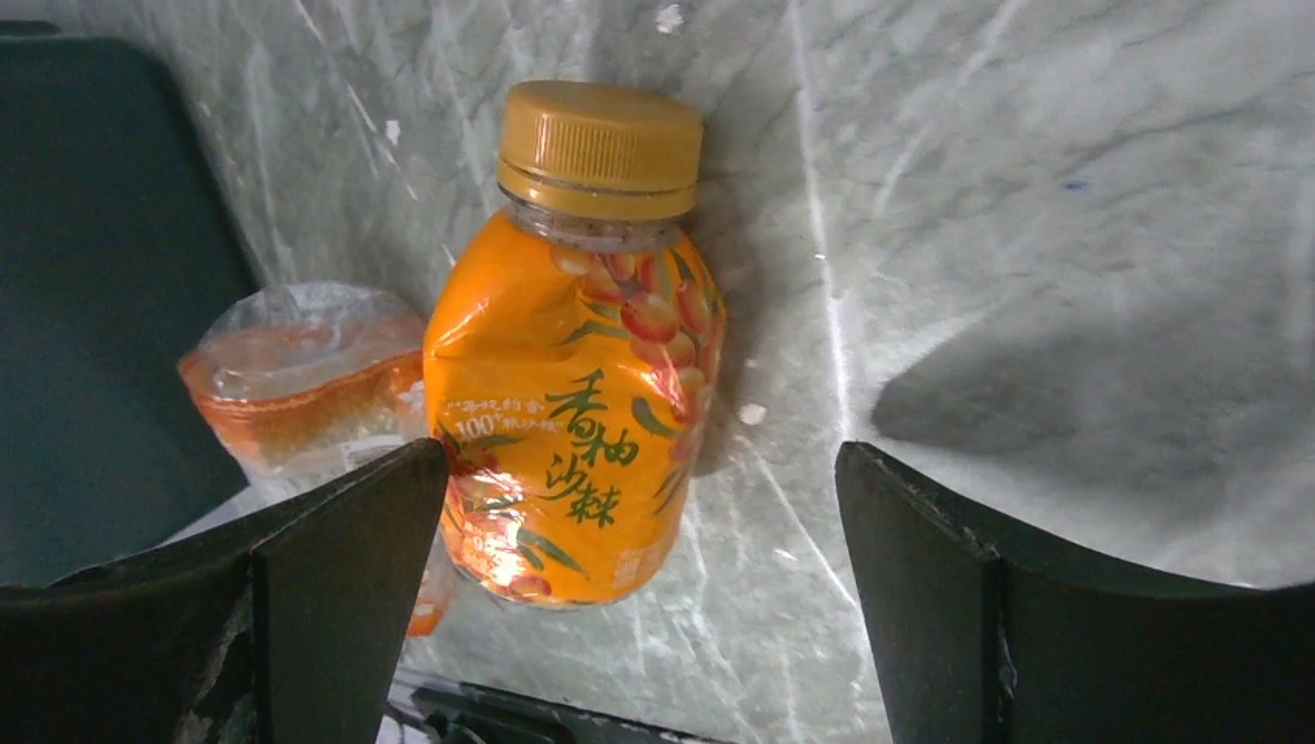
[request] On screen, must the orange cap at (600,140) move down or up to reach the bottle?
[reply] down
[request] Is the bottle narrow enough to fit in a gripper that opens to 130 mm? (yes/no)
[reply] yes
